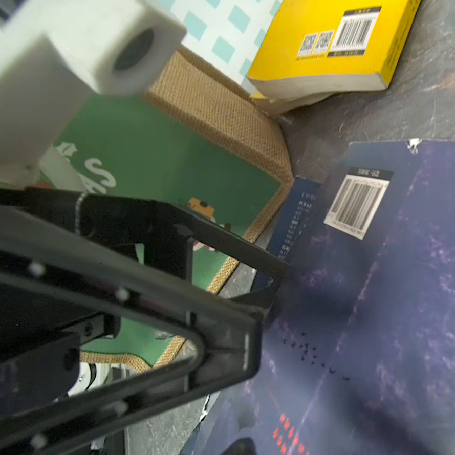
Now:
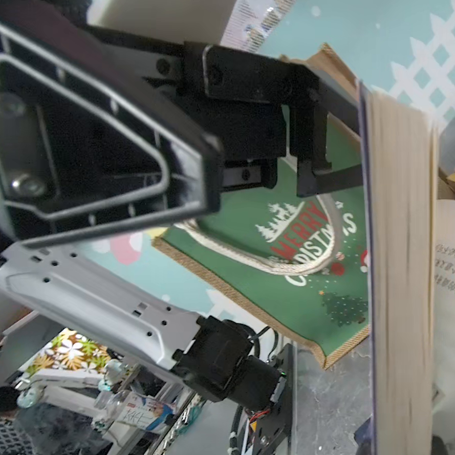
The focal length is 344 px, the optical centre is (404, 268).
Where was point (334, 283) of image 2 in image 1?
hidden
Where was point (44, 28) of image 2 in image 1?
moved
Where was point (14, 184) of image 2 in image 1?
out of view
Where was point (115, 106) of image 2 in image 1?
moved
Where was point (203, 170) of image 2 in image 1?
moved
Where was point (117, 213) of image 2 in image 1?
moved
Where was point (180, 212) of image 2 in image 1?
moved
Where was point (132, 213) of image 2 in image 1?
moved
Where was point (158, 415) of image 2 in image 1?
out of view
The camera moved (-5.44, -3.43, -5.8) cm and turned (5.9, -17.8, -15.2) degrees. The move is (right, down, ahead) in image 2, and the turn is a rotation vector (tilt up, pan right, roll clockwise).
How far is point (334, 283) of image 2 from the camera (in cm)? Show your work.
Same point in image 1: hidden, so can't triangulate
Depth by eye ≈ 39.6 cm
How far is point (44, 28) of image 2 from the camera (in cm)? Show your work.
Same point in image 1: it moved, so can't triangulate
Depth by eye ≈ 8.5 cm
